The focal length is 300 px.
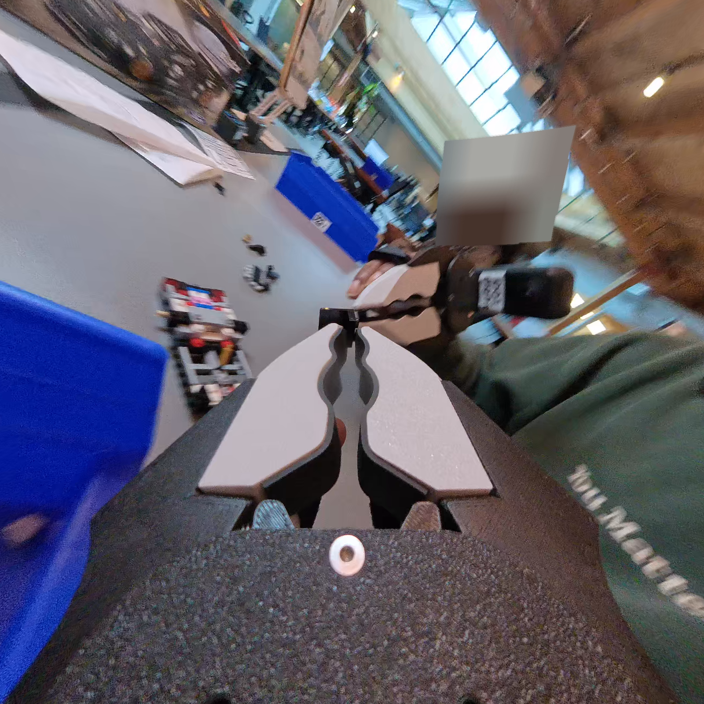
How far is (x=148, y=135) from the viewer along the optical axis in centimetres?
34.6

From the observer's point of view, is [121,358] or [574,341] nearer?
[121,358]

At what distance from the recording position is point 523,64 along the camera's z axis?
3659 millimetres

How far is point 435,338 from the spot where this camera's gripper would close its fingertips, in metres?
0.148

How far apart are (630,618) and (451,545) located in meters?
0.253

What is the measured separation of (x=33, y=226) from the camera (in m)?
0.203

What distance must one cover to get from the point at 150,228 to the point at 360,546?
0.341 meters

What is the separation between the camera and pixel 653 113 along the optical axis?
3362 millimetres

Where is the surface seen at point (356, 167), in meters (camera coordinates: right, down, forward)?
(0.036, -1.584, 2.539)

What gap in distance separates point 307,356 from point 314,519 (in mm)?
162

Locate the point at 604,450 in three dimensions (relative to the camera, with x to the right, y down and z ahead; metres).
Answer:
(0.238, 0.093, 0.278)

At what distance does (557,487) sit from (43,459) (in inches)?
6.62

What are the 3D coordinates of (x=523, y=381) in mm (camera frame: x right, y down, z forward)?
(222, 38, 383)

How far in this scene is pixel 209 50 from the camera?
0.446 metres

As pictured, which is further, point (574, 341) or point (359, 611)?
point (574, 341)

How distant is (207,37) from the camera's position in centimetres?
43.3

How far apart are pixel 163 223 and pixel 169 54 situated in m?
0.336

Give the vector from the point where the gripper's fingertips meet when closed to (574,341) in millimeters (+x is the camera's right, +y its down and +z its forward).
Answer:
(291, -4, 242)

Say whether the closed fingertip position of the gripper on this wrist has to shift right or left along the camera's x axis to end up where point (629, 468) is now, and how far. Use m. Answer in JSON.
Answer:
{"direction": "right", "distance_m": 0.241}

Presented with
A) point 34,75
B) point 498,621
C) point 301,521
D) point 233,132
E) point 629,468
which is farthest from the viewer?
point 233,132

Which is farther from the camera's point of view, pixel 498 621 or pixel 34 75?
pixel 34 75

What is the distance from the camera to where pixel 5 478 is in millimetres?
112

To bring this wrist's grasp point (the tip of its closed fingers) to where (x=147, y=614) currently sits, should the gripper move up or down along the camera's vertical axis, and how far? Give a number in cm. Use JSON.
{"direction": "down", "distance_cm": 4.7}

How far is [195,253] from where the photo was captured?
12.17 inches

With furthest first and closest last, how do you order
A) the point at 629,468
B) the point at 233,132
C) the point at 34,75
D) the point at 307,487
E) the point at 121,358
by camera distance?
the point at 233,132 > the point at 34,75 > the point at 629,468 > the point at 121,358 > the point at 307,487

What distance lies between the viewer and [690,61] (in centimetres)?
272.2

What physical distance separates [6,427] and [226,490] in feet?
0.317
